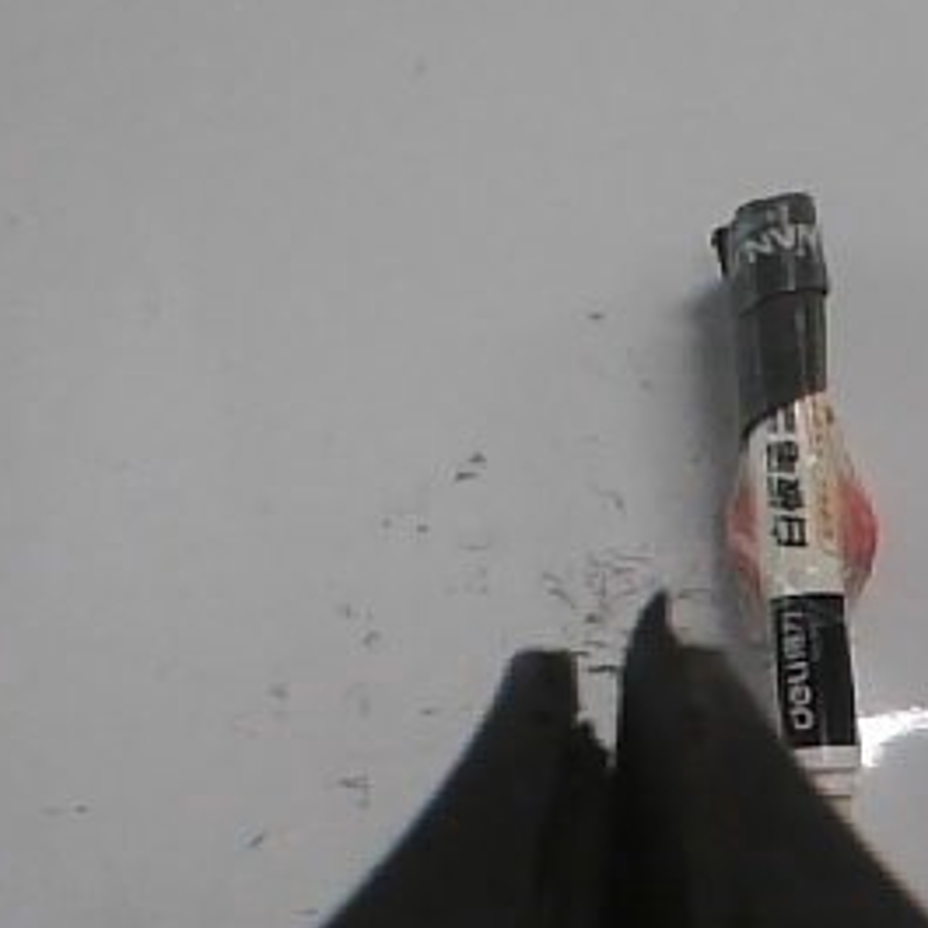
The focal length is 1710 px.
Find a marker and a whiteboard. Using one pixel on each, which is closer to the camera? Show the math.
Marker: pixel (793, 495), depth ≈ 32.3 cm
Whiteboard: pixel (36, 148), depth ≈ 37.5 cm
Comparison: 32.3 < 37.5
Closer: marker
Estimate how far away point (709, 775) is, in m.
0.099
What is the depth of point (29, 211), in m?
0.371
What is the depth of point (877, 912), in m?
0.086
